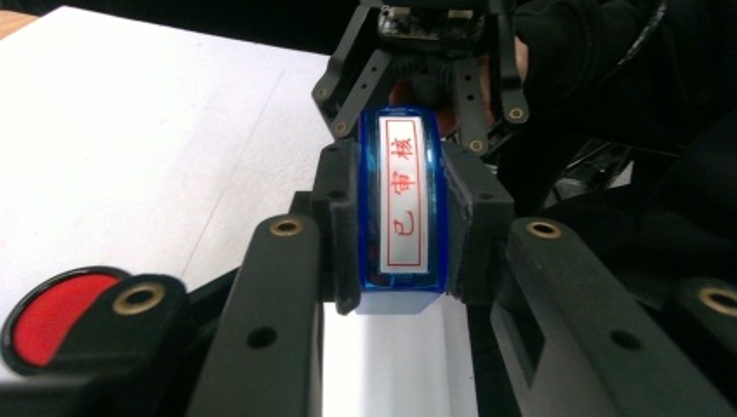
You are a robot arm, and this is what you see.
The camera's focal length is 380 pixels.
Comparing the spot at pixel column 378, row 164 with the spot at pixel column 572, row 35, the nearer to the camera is the spot at pixel column 378, row 164.
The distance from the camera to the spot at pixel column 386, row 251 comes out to 97 mm.
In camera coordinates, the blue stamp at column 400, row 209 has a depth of 98 mm.
